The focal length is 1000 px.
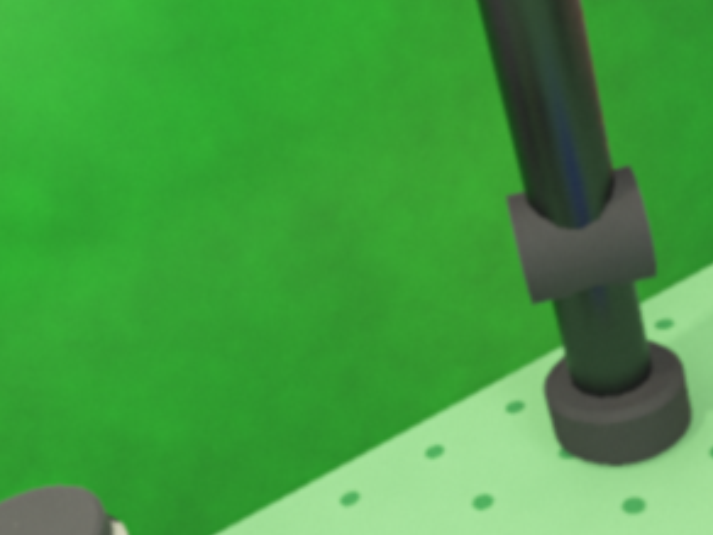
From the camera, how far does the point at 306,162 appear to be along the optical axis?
872 mm

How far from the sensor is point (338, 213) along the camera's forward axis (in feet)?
2.95

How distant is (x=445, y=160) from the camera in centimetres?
92.6

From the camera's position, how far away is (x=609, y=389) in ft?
1.62

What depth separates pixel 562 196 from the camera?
44.4 cm
